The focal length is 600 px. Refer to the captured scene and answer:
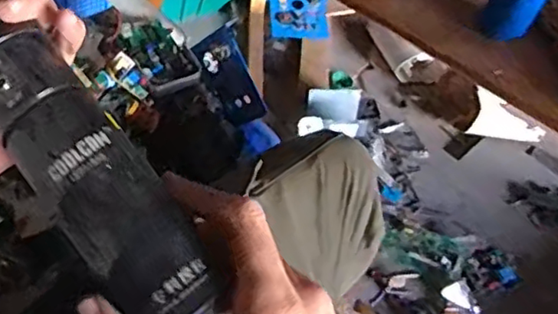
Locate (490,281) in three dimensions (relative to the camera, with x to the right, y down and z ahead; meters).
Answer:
(0.414, 0.252, 1.363)

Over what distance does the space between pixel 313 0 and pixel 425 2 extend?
1160 mm

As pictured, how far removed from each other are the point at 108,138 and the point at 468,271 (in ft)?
4.00

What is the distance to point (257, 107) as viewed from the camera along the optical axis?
1.00 m

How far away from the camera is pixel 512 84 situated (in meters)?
0.62

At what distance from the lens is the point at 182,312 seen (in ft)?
0.82

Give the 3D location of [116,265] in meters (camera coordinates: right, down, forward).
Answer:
(-0.070, 0.047, 0.253)

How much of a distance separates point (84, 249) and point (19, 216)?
0.52 metres

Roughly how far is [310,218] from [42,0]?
1.451ft

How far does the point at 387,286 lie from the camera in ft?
4.26

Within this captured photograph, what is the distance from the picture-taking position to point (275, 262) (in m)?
0.26

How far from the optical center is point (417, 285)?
130.9 cm

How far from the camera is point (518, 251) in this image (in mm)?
1445

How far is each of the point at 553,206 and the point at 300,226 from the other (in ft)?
3.53

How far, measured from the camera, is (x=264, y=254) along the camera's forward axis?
0.847ft

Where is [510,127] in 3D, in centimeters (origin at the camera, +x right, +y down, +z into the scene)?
(55.3, -7.6, 165.2)

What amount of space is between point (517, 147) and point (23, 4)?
1554mm

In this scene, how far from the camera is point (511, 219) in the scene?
59.49 inches
